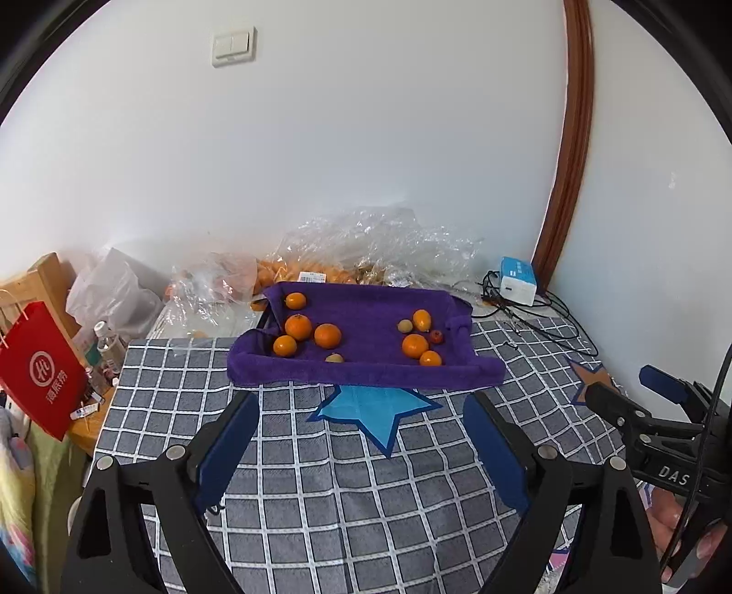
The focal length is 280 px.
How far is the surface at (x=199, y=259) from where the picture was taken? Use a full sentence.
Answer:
The depth of the surface at (x=199, y=259) is 18.6 inches.
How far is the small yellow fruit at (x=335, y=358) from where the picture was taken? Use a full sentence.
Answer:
The depth of the small yellow fruit at (x=335, y=358) is 15.0 inches.
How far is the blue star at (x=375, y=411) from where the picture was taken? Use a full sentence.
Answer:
The depth of the blue star at (x=375, y=411) is 13.7 inches.
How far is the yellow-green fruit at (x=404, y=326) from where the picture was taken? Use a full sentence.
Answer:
The depth of the yellow-green fruit at (x=404, y=326) is 18.2 inches.
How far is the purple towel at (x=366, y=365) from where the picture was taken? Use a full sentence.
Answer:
The depth of the purple towel at (x=366, y=365) is 14.3 inches.
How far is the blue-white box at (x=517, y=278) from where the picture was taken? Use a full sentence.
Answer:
The depth of the blue-white box at (x=517, y=278) is 22.3 inches.
